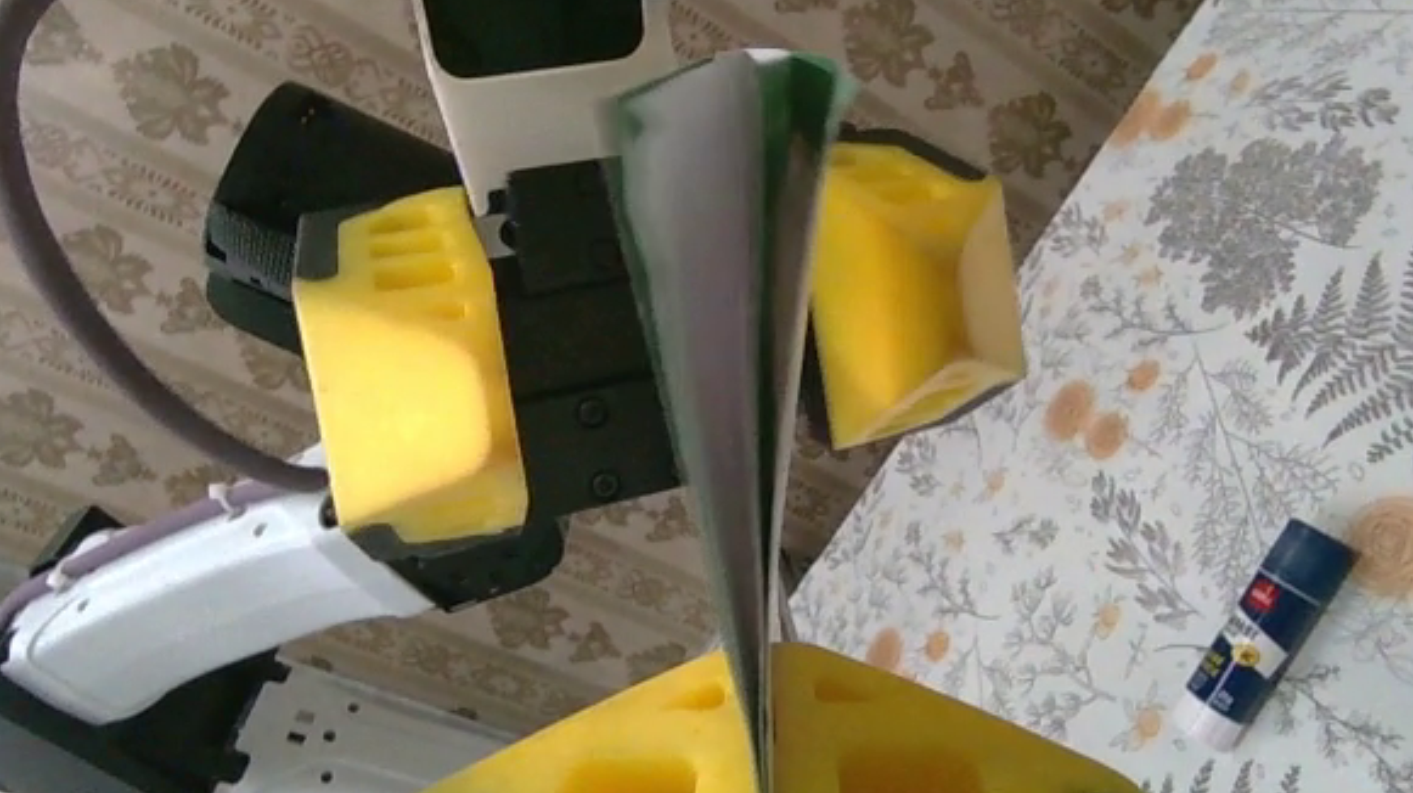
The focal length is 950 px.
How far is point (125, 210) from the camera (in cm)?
65.4
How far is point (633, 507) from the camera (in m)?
0.800
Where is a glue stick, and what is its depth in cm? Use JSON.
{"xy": [1302, 572], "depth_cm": 36.9}
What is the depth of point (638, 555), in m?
0.818
